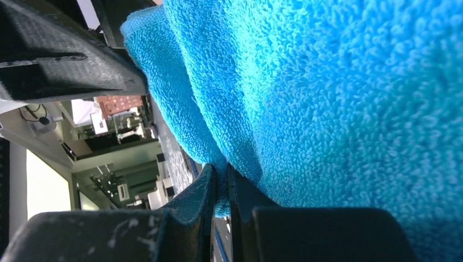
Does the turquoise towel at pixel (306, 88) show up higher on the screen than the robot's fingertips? yes
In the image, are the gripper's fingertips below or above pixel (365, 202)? above
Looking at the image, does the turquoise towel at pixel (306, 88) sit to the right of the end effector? yes
